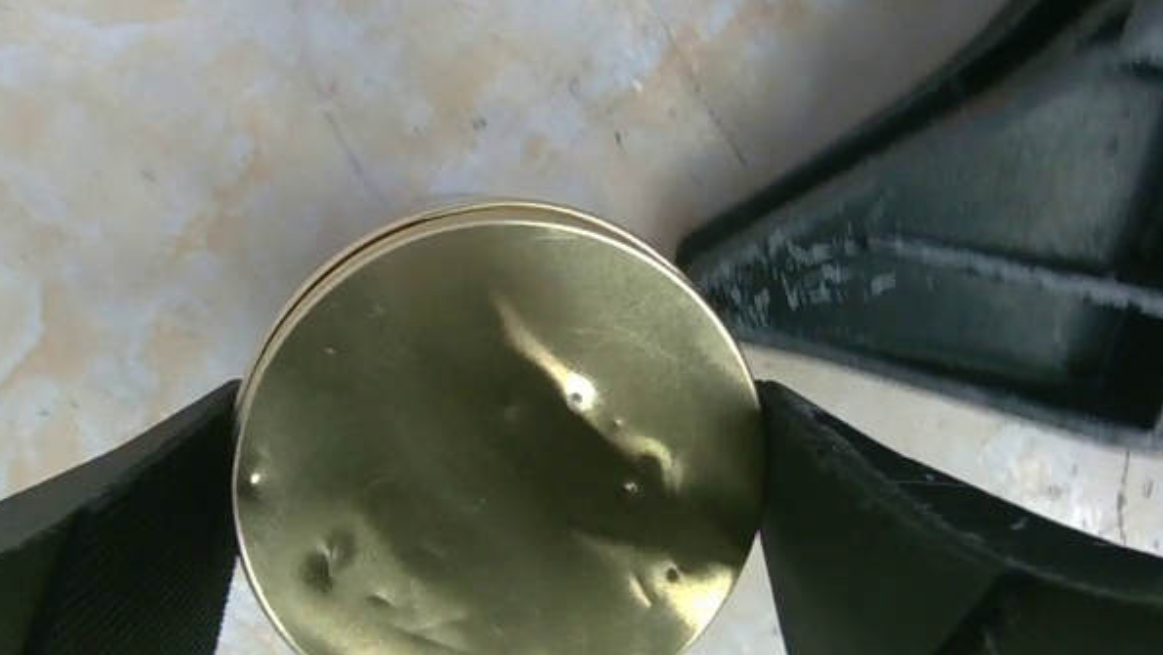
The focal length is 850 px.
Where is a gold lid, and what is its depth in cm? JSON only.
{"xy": [503, 440], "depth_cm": 12.6}
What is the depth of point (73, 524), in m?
0.085
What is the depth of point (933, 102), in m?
0.168
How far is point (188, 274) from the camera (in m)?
0.182
